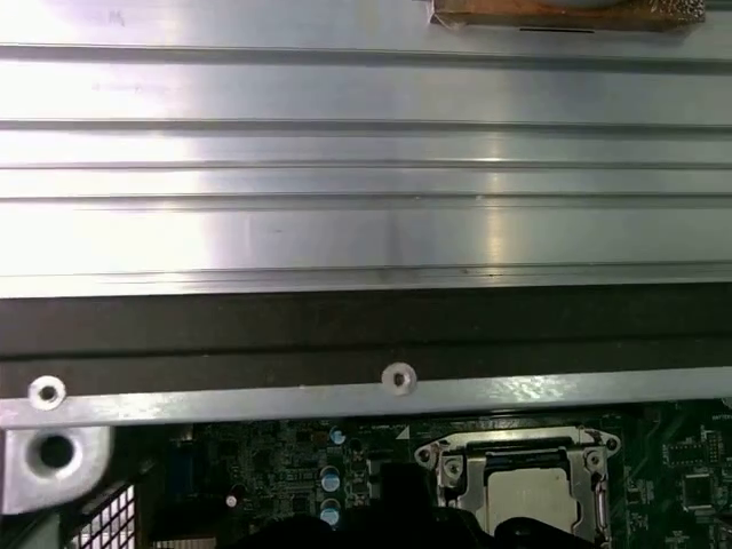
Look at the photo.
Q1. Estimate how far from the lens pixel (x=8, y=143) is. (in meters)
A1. Approximately 0.214 m.

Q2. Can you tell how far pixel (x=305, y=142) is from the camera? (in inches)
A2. Somewhere near 9.2 in.

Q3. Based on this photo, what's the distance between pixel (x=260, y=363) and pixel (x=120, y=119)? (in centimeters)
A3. That's roughly 20.6 cm.

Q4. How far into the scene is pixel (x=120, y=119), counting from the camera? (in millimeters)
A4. Roughly 219 mm.

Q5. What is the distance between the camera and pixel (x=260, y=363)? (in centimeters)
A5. Approximately 6.6 cm.

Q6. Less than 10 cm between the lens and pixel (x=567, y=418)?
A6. no

